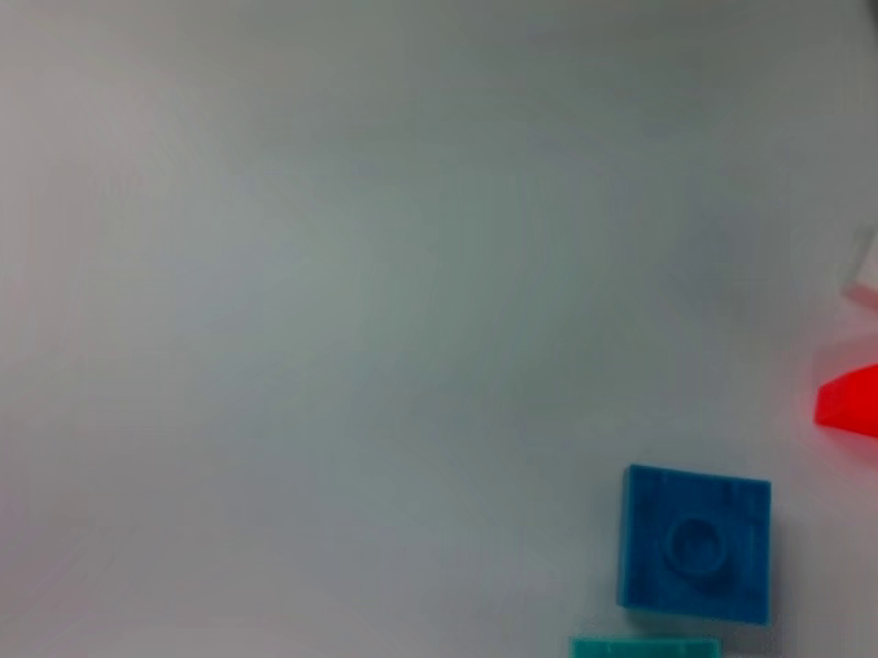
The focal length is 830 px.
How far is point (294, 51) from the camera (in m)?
0.239
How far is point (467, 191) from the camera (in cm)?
22.8
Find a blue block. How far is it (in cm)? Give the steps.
Location: (693, 542)
Edge pixels: (621, 538), (770, 553)
Span in the image = √((770 - 621)² + (553 - 538)²) = 150 px
Real span ≈ 3.4 cm
Distance = focal length · real span / span in the image = 830 · 3.4 / 150 = 18.8 cm
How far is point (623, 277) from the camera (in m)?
0.222
